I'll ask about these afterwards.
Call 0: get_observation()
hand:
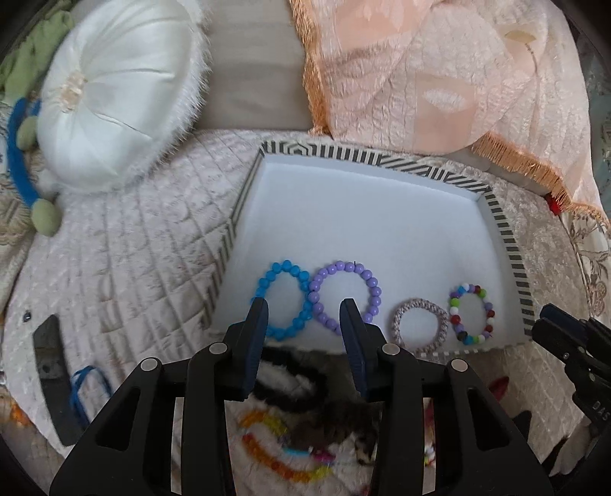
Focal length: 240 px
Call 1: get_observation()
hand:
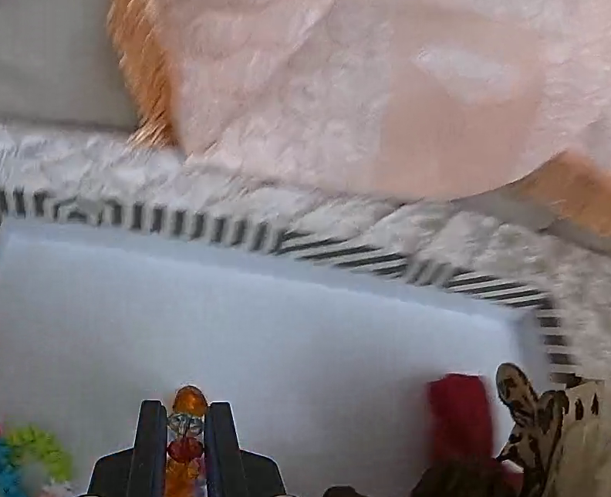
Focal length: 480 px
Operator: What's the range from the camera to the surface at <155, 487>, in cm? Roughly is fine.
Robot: Approximately 8 cm
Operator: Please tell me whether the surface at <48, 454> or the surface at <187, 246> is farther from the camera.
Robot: The surface at <187, 246>
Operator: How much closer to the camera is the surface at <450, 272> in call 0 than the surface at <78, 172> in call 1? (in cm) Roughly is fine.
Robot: 6 cm
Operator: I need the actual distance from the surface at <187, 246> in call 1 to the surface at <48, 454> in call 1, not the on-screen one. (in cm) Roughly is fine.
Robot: Approximately 12 cm
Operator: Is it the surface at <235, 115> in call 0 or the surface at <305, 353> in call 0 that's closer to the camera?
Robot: The surface at <305, 353> in call 0
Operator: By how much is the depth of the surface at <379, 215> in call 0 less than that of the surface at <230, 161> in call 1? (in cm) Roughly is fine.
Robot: 6 cm
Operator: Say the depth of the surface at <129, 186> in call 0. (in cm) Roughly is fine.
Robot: Approximately 28 cm
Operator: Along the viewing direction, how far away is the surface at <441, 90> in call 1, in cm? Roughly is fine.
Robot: Approximately 29 cm
